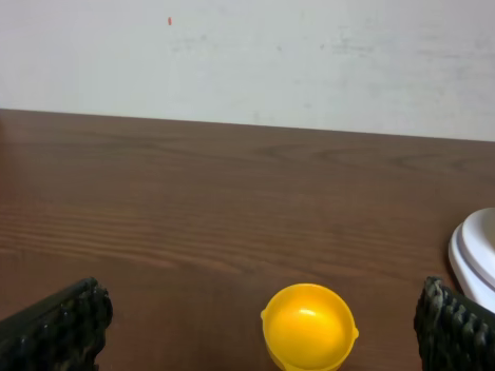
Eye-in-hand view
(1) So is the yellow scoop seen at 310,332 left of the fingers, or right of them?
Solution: right
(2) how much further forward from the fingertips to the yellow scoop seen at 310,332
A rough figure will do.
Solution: approx. 11 cm
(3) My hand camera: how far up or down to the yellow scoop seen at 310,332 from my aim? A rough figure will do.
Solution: 15 cm down
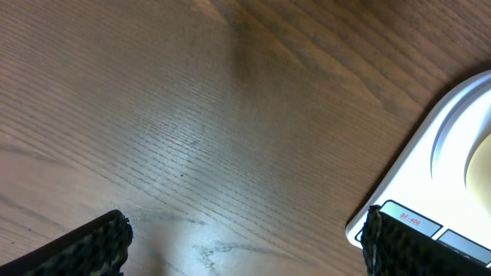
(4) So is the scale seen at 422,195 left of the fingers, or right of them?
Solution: right
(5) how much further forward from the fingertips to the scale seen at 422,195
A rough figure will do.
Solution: approx. 11 cm
